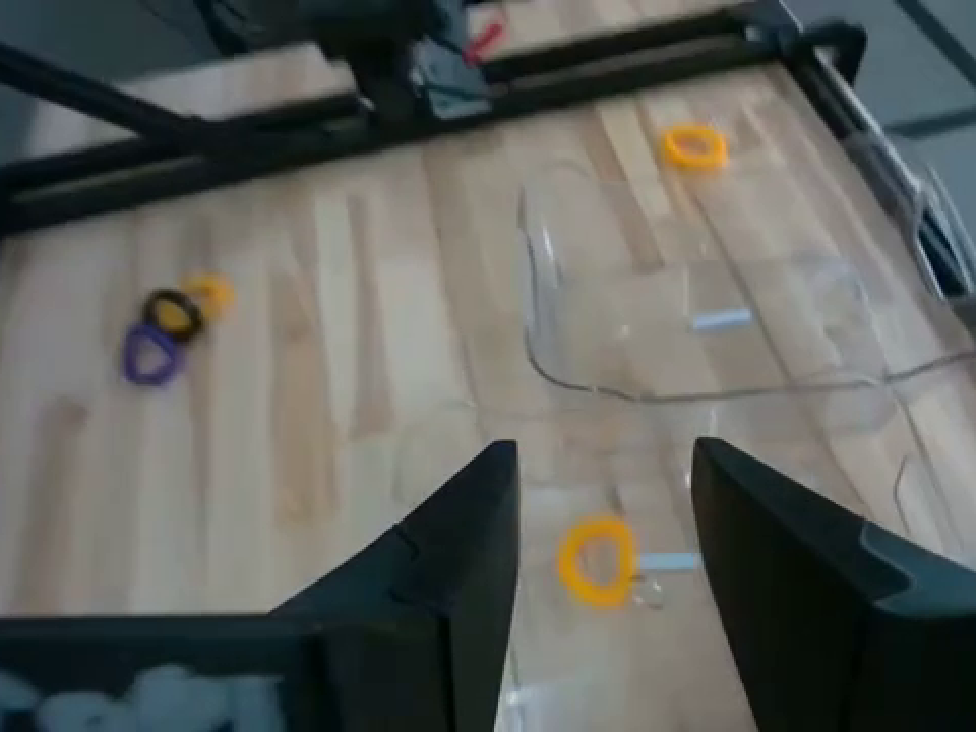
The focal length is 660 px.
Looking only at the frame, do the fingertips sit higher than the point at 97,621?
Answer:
Yes.
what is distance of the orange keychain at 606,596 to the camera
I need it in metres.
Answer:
0.386 m.
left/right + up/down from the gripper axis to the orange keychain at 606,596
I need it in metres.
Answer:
Right 0.019 m; down 0.209 m.
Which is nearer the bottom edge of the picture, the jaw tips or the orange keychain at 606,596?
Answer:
The orange keychain at 606,596.
